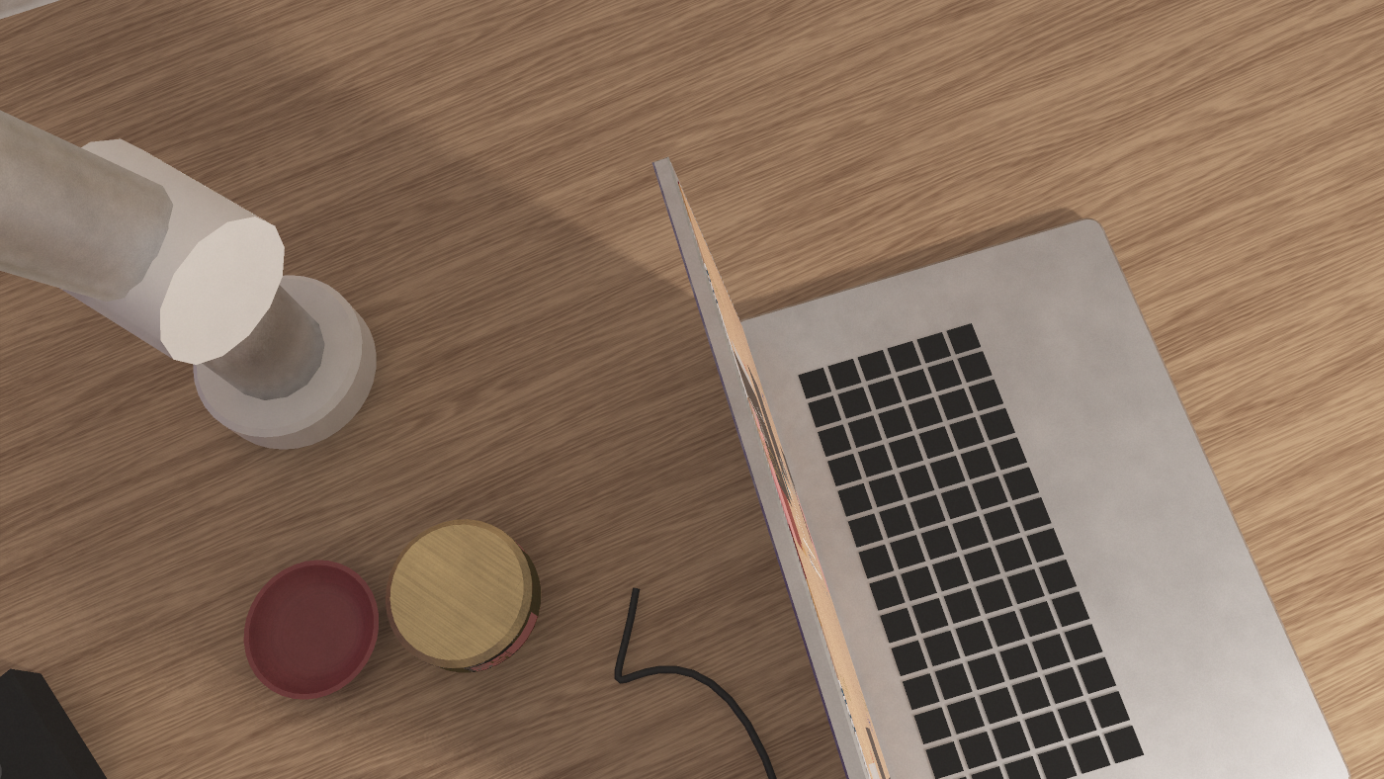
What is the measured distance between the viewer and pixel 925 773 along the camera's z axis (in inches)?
25.42

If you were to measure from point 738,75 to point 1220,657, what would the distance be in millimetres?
472

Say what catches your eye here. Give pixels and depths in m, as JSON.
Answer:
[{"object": "bowl", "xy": [310, 630], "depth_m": 0.704}]

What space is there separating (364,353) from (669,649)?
0.856ft

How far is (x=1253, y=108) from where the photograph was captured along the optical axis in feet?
2.535

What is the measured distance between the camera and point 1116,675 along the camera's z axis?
0.655 metres

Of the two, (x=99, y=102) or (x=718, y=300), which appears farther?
(x=99, y=102)

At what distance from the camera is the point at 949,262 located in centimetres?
74.1

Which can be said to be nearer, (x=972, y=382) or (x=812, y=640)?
(x=812, y=640)

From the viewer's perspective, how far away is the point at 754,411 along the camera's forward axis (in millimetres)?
518

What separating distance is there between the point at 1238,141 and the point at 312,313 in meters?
0.599

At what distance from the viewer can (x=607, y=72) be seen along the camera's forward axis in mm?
818

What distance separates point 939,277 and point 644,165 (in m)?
0.210

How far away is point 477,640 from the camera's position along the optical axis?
2.178 ft

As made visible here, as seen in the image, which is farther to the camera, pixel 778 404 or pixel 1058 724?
pixel 778 404

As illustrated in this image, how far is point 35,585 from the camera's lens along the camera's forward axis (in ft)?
2.394

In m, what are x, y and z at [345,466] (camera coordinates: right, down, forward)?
(-0.216, 0.048, 0.740)

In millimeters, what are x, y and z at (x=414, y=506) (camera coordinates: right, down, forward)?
(-170, 72, 728)
